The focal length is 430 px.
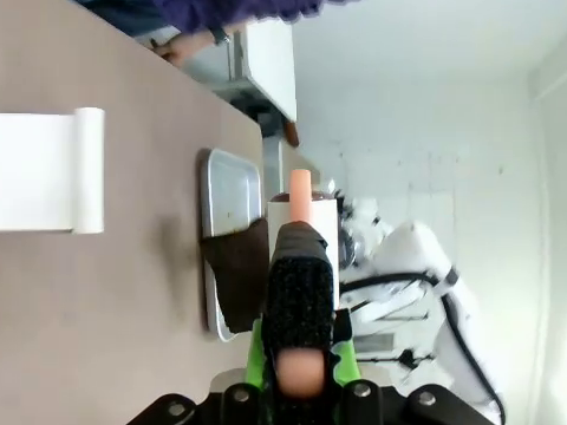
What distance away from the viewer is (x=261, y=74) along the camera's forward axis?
1234 millimetres

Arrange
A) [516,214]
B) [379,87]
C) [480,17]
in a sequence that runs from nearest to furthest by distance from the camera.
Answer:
[480,17], [516,214], [379,87]

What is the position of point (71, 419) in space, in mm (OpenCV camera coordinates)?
(-228, 227, 389)

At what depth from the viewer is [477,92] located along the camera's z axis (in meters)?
3.583

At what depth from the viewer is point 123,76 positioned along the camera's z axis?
523 millimetres

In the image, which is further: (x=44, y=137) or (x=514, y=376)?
(x=514, y=376)

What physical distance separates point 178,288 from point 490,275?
3.466 meters

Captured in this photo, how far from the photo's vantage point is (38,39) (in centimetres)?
36.6

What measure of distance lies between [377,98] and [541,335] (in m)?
2.644

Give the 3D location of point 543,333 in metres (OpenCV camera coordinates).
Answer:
(2.284, 1.061, 3.175)

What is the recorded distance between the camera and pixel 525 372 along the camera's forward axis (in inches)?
128.84

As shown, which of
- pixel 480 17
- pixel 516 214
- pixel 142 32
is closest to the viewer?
pixel 142 32

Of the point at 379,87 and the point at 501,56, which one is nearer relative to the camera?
the point at 501,56

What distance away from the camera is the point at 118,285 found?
0.503 meters

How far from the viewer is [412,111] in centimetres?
375.7

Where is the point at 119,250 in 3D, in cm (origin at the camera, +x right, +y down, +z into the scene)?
(-20.5, 4.9, 51.2)

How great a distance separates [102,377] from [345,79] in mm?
3798

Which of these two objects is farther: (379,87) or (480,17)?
(379,87)

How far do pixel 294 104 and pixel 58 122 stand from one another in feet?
4.634

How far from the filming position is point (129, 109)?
1.767 ft

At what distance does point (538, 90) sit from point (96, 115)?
391.1 centimetres

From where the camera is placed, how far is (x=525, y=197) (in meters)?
3.410

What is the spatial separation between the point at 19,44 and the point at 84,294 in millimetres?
277
